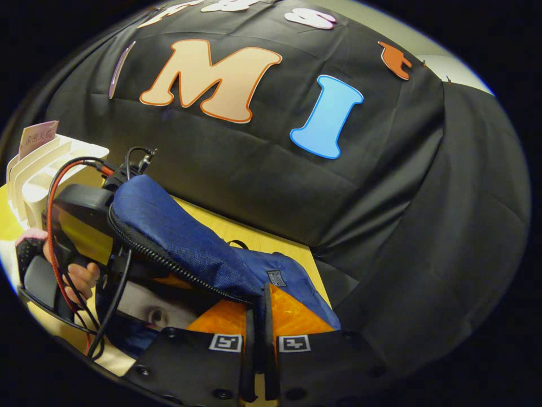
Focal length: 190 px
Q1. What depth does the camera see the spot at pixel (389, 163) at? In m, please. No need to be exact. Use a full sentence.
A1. Looking through the camera, the spot at pixel (389, 163) is about 0.50 metres away.

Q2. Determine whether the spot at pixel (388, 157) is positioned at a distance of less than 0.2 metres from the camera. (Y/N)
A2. N.

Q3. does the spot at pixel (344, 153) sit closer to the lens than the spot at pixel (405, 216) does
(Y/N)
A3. Y.

